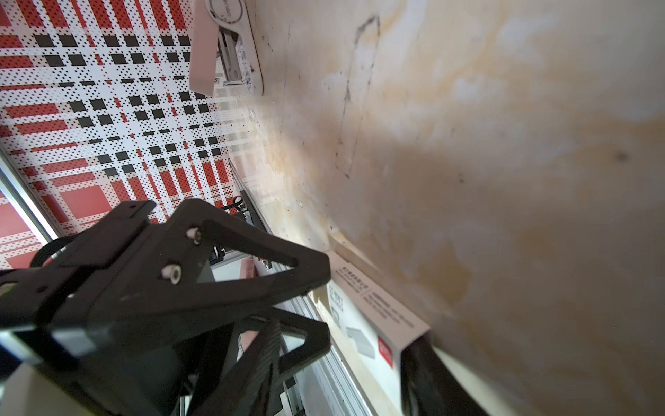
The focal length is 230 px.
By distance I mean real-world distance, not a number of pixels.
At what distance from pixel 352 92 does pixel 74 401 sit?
152 millimetres

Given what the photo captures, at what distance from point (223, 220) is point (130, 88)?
64.2 cm

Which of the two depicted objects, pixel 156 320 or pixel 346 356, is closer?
pixel 156 320

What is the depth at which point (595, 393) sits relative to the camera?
45mm

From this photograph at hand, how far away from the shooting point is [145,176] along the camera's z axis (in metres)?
0.608

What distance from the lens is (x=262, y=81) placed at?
7.10 inches

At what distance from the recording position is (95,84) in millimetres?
504

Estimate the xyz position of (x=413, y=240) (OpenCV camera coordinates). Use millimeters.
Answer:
(25, 12, 77)

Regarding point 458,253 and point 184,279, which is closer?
point 458,253

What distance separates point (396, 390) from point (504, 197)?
0.201ft

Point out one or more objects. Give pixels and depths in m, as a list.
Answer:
- open pink stapler (203, 47): 0.160 m

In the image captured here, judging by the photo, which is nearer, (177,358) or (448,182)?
(448,182)

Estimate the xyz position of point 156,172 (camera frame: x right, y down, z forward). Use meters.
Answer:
(-0.481, -0.076, 0.616)

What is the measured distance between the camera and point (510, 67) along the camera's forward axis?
42 millimetres

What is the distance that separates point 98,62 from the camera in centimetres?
49.6

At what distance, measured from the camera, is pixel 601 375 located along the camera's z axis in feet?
0.141

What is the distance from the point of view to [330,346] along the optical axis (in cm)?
14.0

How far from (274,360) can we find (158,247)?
6.3 centimetres
